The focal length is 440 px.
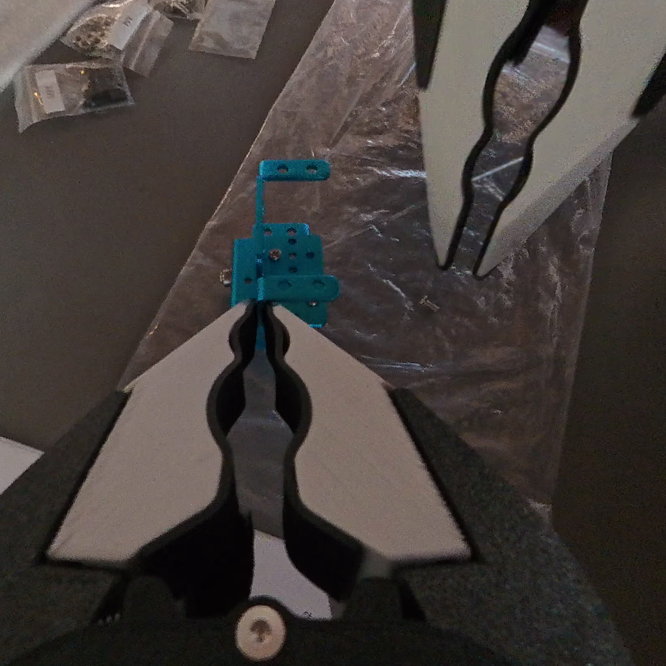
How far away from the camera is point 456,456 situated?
0.08 metres

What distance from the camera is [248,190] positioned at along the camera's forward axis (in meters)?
0.22

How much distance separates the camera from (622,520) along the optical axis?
18.6 centimetres

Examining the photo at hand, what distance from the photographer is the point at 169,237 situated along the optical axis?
202 mm

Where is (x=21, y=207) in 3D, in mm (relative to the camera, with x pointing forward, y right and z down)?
(195, -153, -61)

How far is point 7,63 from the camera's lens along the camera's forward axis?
222 millimetres

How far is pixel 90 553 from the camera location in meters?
0.06

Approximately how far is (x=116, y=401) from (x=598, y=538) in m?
0.18

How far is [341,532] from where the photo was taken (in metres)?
0.07

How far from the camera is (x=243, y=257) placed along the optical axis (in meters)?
0.15

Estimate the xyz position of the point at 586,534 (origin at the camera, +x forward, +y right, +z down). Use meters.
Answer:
(0.182, 0.092, 0.077)

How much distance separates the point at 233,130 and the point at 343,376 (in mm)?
185

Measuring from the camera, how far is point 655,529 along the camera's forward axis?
187mm

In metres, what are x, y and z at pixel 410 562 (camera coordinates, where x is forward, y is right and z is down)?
(0.065, 0.010, 0.033)
